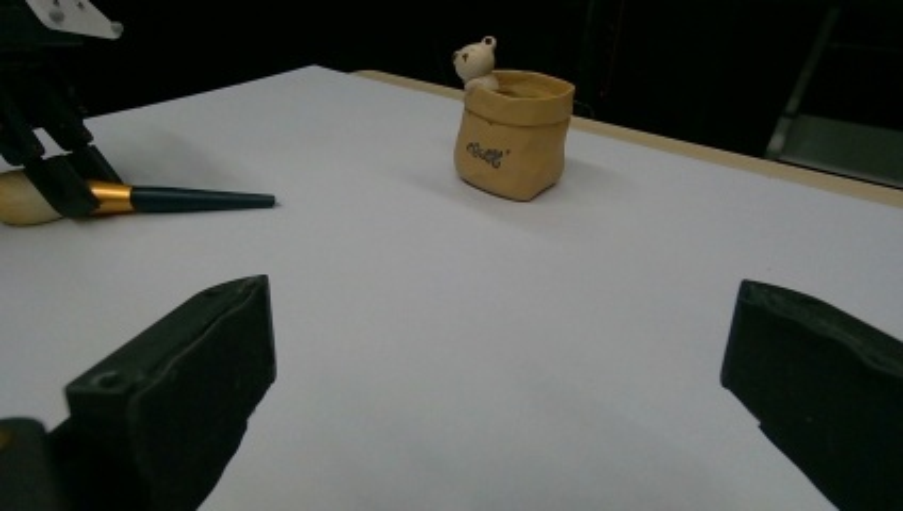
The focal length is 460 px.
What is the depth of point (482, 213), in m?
0.333
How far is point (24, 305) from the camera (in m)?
0.255
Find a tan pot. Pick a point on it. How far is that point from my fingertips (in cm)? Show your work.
Where the fingertips would meet: at (487, 282), depth ≈ 11.2 cm
Tan pot: at (516, 118), depth ≈ 31.2 cm
Forward = object depth − fingertip depth = 31.2 − 11.2 = 20.0 cm
Right of the fingertips ≈ 3.5 cm
Down from the fingertips ≈ -9.9 cm
Straight-line distance = √(forward² + right² + down²) = √(20.0² + 3.5² + (-9.9)²) = 22.6 cm
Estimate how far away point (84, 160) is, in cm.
33.4
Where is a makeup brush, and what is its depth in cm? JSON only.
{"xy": [26, 209], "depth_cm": 31.4}
